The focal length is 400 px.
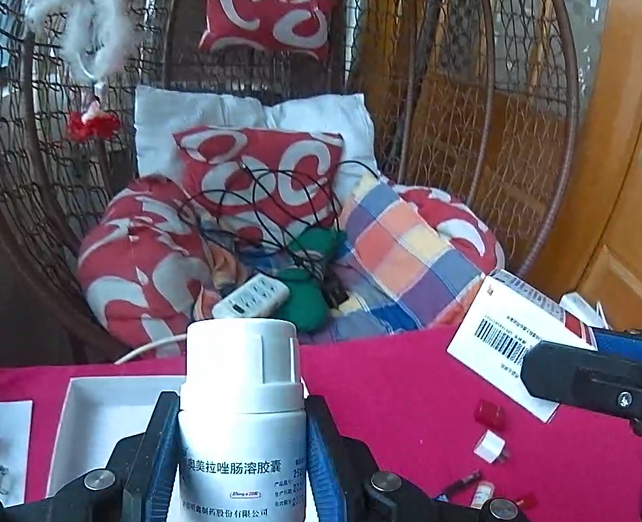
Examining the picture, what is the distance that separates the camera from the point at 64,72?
1.630 feet

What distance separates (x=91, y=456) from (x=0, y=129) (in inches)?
15.96

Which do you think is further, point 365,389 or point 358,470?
point 365,389

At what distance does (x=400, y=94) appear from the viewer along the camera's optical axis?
37.26 inches

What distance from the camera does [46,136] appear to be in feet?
1.65

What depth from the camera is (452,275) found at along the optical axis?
639 mm

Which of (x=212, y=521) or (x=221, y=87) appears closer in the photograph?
(x=212, y=521)

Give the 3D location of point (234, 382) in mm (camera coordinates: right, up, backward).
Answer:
(-21, -30, -93)

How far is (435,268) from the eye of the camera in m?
0.66

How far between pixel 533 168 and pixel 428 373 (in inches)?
19.05

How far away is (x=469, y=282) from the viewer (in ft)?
2.03

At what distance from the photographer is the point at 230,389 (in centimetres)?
9.2

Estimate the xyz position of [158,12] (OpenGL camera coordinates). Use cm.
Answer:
(-32.0, 56.5, -71.3)

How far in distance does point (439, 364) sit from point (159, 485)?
525 millimetres

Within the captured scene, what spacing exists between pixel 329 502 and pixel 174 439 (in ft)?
0.14

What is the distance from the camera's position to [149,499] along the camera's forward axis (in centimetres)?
6.5

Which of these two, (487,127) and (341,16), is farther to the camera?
(341,16)

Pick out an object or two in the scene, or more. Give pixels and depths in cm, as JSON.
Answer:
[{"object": "white bottle", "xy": [242, 432], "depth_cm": 8.8}]
